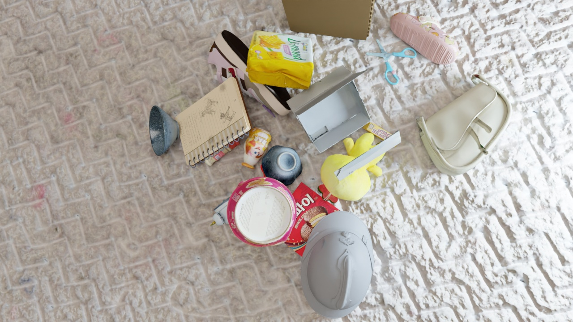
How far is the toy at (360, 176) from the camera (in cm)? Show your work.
Endpoints: (350, 137), (350, 201)
Real size ≈ 16.1 cm
Apparent size = 201 − 137 = 64 px
Focal length ≈ 410 px
Distance = focal length × real size / apparent size = 410 × 16.1 / 64 = 103.1 cm
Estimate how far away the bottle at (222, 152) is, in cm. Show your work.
Endpoints: (206, 163), (240, 138)
Real size ≈ 11.5 cm
Apparent size = √((240 − 206)² + (163 − 138)²) = 42 px
Distance = focal length × real size / apparent size = 410 × 11.5 / 42 = 112.3 cm
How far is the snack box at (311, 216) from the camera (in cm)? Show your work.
Endpoints: (322, 197), (284, 243)
Real size ≈ 15.5 cm
Apparent size = √((322 − 284)² + (243 − 197)²) = 60 px
Distance = focal length × real size / apparent size = 410 × 15.5 / 60 = 105.9 cm
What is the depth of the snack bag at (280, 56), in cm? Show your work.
Endpoints: (247, 59), (313, 59)
Real size ≈ 16.5 cm
Apparent size = 313 − 247 = 66 px
Distance = focal length × real size / apparent size = 410 × 16.5 / 66 = 102.5 cm
